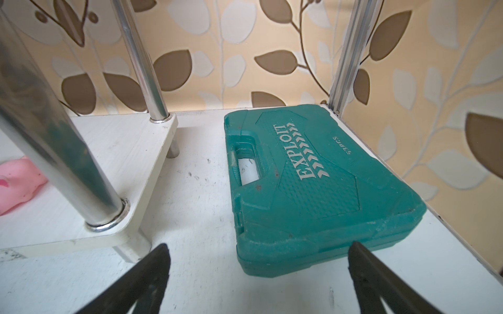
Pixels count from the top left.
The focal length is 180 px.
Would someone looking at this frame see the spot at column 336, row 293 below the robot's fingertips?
Yes.

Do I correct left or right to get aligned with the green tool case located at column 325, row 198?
Right.

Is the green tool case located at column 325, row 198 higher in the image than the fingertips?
Yes.

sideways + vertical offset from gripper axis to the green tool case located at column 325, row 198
6.8 cm right; 2.7 cm down.

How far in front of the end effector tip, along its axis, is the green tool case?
Around 7.5 cm.

